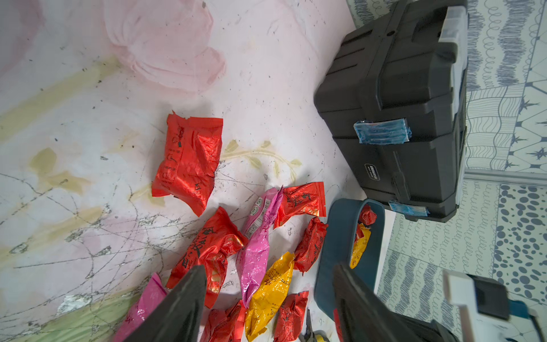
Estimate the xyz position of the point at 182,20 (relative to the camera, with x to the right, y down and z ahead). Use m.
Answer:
(-0.090, -0.141, 0.197)

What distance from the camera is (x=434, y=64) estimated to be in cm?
22.5

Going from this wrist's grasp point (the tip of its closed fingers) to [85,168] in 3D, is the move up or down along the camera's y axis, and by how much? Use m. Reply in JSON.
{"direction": "up", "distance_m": 0.049}

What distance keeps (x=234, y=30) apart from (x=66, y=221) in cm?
24.5

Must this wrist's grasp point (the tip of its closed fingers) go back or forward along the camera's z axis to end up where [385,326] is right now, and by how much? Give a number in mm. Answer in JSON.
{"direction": "back", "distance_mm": 36}

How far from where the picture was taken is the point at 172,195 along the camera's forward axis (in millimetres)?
194

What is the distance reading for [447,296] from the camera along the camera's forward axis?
222 millimetres

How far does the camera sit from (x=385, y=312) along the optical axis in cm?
6.5

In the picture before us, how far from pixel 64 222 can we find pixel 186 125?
0.12m

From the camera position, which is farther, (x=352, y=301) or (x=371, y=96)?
(x=371, y=96)

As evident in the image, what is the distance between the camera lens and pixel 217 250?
0.662 feet

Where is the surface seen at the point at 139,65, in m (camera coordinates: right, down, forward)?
(-0.120, -0.087, 0.176)

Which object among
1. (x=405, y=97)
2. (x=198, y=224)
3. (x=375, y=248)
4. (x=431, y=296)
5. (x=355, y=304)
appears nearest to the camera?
(x=355, y=304)

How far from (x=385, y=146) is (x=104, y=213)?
0.38 m

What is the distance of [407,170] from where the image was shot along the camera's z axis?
35.5cm

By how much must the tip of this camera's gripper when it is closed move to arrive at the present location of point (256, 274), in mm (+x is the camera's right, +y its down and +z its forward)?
(-15, 65, 123)

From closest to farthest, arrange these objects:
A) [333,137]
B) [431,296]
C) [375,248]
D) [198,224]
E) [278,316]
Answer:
[198,224] < [278,316] < [333,137] < [375,248] < [431,296]

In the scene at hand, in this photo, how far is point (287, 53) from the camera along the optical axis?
0.978 ft

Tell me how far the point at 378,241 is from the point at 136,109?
52.9 centimetres

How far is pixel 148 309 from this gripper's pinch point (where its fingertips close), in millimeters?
146

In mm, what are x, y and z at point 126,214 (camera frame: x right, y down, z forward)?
(-134, 42, 179)

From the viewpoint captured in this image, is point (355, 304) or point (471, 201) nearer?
point (355, 304)

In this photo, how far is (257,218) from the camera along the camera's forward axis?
0.797 ft

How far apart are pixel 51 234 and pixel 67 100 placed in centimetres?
9.8

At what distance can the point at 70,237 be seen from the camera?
15.5 cm

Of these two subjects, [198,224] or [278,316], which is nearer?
[198,224]

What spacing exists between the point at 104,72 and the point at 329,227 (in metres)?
0.41
